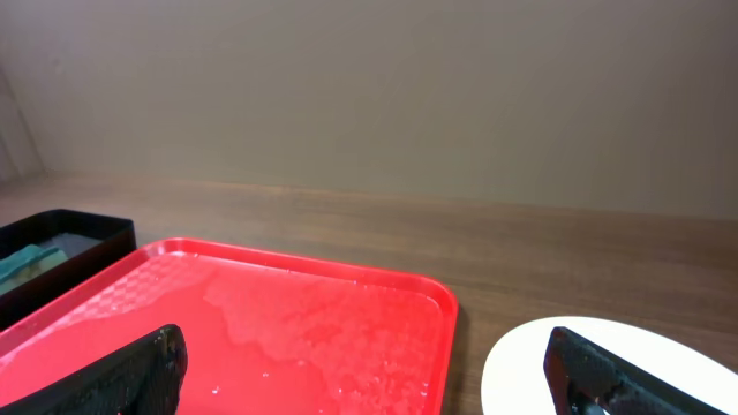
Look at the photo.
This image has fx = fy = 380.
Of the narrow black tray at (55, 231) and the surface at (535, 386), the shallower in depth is the surface at (535, 386).
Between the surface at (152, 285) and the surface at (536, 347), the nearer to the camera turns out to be the surface at (536, 347).
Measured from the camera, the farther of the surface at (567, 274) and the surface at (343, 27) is the surface at (343, 27).
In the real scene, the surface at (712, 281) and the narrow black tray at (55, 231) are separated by 857 mm, point to point.
